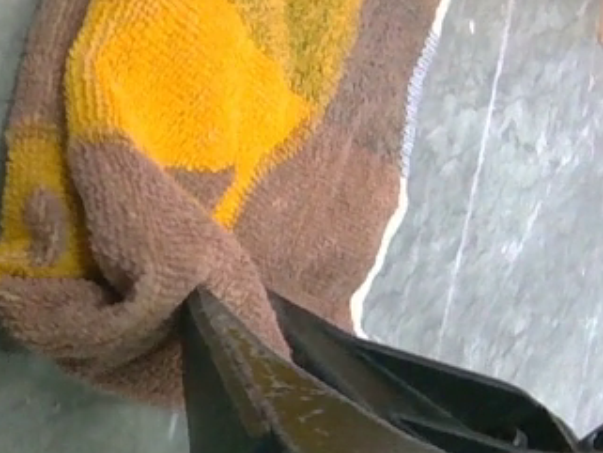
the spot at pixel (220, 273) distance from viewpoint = 149 millimeters
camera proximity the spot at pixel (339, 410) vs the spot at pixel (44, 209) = the spot at pixel (339, 410)
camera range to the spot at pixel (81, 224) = 143 millimeters
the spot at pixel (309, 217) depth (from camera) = 206 millimeters
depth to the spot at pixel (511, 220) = 389 millimeters
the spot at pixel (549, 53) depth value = 401 millimeters
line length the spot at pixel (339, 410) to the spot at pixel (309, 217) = 116 millimeters
